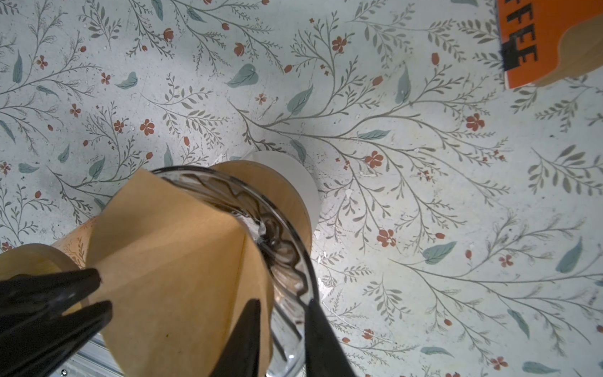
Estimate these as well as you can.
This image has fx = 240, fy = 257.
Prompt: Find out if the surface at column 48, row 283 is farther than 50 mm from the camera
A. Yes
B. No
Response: A. Yes

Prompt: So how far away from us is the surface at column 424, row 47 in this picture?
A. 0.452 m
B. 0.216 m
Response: B. 0.216 m

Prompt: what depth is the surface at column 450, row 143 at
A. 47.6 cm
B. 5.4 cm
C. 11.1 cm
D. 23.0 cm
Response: D. 23.0 cm

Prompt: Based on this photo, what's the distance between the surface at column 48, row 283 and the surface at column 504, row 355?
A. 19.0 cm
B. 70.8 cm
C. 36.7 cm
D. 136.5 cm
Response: C. 36.7 cm

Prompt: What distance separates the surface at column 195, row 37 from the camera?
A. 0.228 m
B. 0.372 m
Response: A. 0.228 m

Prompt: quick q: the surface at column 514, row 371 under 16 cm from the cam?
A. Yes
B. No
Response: B. No

